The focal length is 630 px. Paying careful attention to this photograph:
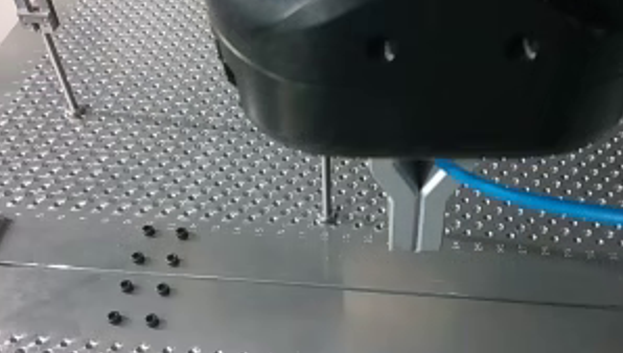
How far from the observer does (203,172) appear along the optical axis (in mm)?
639

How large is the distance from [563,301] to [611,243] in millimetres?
87

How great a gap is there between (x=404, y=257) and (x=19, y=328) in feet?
1.042

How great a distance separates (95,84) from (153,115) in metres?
0.092

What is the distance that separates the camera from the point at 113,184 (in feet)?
2.068

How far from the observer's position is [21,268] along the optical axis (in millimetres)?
565

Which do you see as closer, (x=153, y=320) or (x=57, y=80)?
(x=153, y=320)

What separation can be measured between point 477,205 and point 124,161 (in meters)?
0.351

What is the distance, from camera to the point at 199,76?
0.746 meters

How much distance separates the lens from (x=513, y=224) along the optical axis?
0.578m

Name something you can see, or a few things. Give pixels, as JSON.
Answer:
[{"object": "cable", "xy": [592, 212]}]

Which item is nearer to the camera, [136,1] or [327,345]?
[327,345]

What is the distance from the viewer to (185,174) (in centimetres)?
63.8

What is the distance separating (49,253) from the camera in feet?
1.885

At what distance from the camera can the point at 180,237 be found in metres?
0.580

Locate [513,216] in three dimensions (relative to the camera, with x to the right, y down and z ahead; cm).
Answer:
(19.0, 3.7, 58.6)

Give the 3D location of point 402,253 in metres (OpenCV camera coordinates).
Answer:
(0.081, 0.069, 0.560)

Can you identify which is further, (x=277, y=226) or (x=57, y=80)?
(x=57, y=80)
